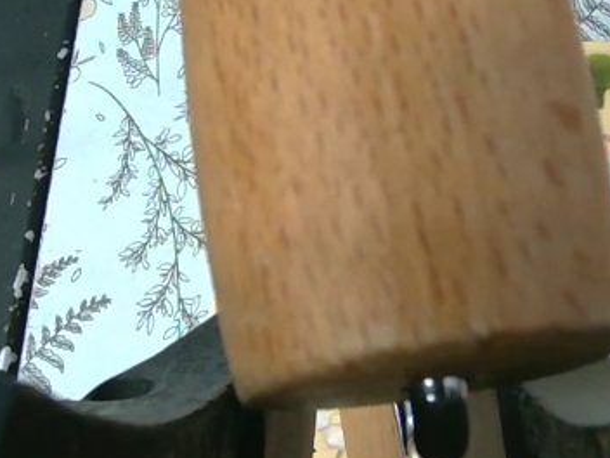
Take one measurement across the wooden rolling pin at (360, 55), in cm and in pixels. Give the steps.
Actual span ≈ 4.1 cm
Edge pixels: (190, 83), (573, 22)
Span in pixels = sqrt((573 - 190)^2 + (83 - 22)^2) = 388 px
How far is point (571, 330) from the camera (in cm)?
6.7
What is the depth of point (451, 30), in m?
0.072
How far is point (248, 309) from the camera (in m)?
0.073
